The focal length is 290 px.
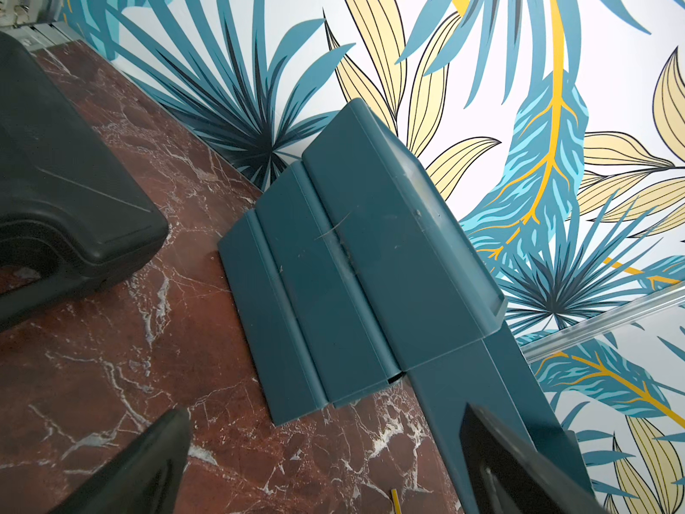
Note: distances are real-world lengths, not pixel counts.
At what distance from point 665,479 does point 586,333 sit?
0.304 meters

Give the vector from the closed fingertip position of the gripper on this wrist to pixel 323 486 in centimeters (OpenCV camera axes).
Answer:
(-1.5, 17.2, 20.3)

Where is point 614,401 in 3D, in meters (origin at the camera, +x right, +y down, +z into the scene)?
(0.647, 0.323, 0.730)

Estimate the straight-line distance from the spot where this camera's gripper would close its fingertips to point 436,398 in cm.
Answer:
14.0

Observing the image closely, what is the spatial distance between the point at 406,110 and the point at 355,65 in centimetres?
10.2

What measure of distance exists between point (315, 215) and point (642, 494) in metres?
0.886

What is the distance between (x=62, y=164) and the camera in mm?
185

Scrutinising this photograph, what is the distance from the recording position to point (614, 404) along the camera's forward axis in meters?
0.728

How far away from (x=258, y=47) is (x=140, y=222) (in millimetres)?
311

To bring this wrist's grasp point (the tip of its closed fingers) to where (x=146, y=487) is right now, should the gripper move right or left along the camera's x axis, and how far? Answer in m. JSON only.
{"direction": "left", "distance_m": 0.045}

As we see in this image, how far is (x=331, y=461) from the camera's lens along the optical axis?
0.321 m

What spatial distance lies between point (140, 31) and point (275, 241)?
13.82 inches

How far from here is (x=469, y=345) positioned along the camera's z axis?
197 millimetres

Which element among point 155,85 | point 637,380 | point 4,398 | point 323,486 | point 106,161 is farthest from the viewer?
point 637,380

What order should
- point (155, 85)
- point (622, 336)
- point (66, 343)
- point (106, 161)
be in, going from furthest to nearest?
point (622, 336), point (155, 85), point (106, 161), point (66, 343)

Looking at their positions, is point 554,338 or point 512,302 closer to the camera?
point 512,302

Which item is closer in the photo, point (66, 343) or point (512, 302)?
point (66, 343)

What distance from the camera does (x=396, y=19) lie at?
1.277 ft

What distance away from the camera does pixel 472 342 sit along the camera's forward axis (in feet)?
0.633

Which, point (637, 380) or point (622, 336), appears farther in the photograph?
point (622, 336)

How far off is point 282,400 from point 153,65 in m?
0.459

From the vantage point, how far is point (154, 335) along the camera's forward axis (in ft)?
0.787

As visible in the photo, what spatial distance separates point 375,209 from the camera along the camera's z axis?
0.231 m

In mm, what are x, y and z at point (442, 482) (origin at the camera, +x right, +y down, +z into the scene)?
(157, 338, 472)

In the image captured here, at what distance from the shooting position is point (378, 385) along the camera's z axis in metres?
0.224

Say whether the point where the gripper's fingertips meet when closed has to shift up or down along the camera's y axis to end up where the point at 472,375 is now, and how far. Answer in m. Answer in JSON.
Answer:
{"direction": "down", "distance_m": 0.023}

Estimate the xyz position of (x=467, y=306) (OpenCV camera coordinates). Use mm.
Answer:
(81, 30, 195)
